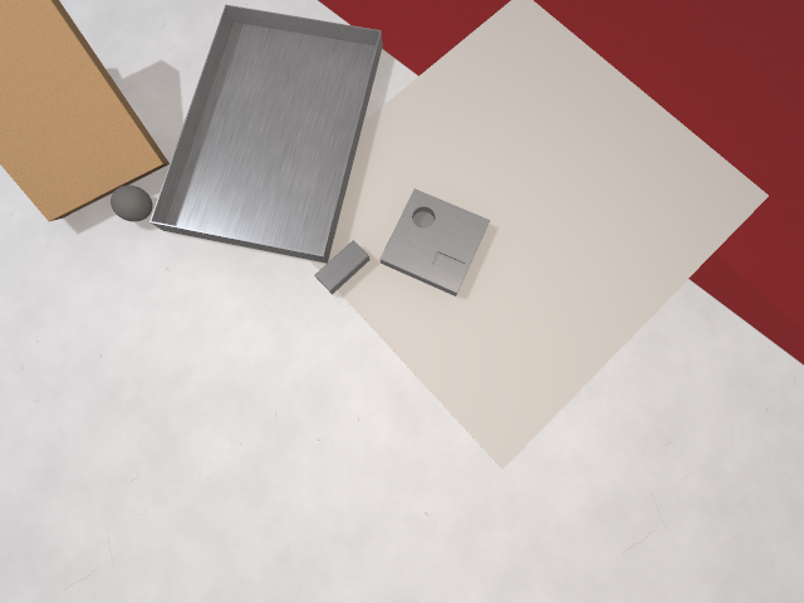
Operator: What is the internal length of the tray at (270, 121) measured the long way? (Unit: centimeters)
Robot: 28.8 cm
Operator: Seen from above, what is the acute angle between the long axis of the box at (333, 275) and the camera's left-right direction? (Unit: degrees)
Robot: 44 degrees
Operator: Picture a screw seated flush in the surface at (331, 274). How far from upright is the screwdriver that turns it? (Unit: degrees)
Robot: 0 degrees
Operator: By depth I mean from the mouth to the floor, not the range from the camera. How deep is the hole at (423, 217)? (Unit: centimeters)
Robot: 1.3 cm
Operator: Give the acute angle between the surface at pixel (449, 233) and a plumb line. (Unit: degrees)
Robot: 90 degrees
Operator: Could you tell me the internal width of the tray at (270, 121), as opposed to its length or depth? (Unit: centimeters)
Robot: 19.4 cm
